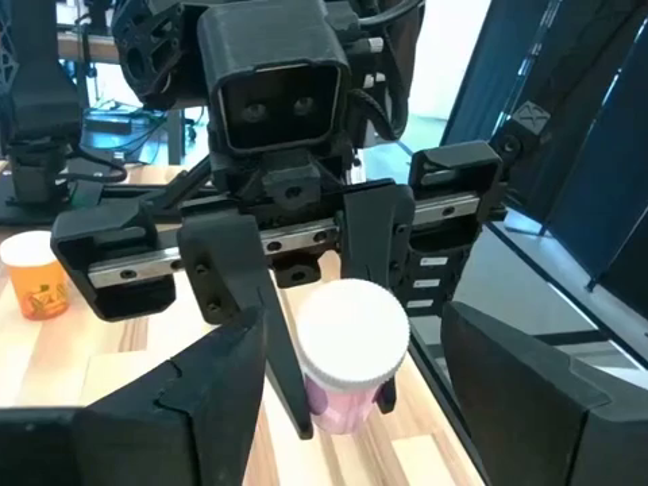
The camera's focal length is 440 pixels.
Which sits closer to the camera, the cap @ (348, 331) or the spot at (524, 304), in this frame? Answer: It looks like the cap @ (348, 331) is nearer.
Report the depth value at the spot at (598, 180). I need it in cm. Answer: Depth: 227.2 cm.
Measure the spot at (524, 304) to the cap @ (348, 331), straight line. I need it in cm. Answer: That's roughly 217.0 cm.
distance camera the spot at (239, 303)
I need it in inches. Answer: The spot at (239, 303) sits about 5.9 in away.
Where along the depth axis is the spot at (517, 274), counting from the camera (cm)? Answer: That's 227.1 cm.
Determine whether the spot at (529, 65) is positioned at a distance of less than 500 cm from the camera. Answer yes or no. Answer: yes
